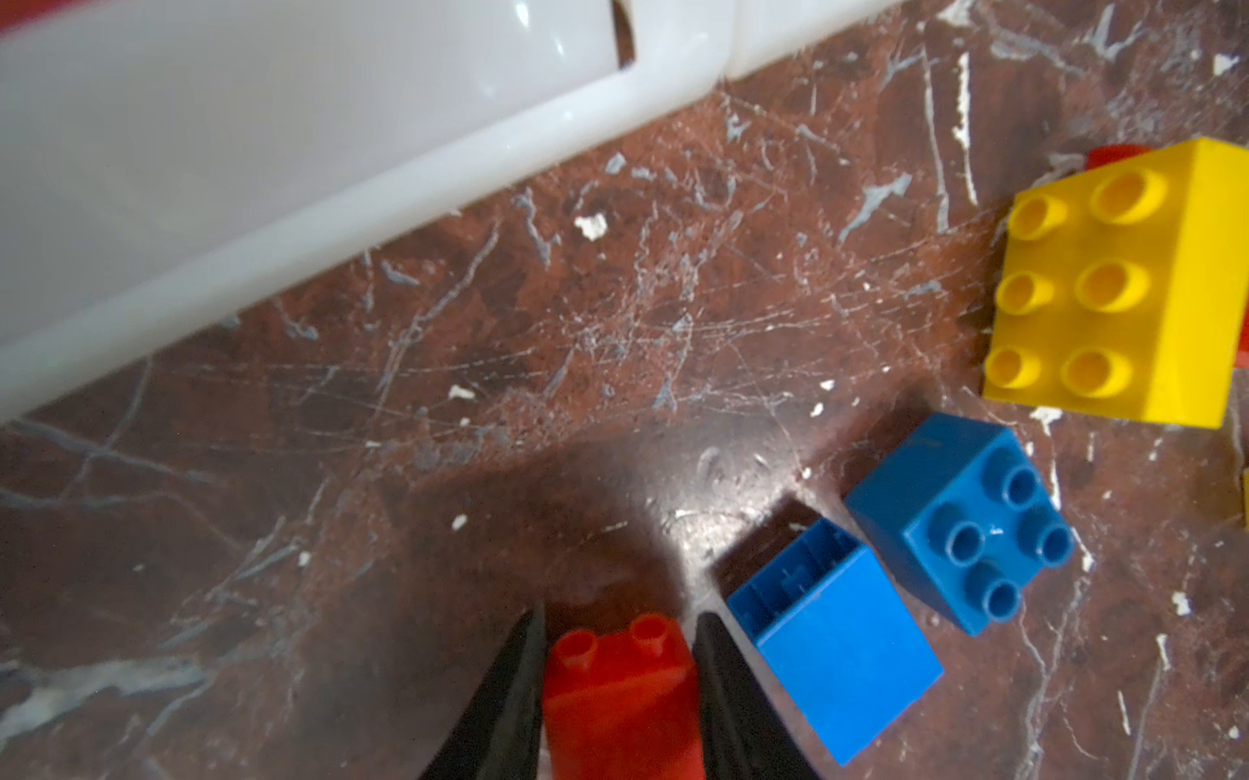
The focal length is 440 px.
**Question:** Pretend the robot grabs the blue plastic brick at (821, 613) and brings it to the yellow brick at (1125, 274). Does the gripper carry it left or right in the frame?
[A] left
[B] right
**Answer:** [B] right

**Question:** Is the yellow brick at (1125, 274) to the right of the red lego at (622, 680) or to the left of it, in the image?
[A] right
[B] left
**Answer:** [A] right

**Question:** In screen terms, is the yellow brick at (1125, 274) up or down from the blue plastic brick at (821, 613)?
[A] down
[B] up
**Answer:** [B] up

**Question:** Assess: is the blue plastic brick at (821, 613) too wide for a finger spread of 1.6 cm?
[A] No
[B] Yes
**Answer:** [B] Yes

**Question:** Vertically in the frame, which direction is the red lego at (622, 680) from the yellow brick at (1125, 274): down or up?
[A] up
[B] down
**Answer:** [B] down

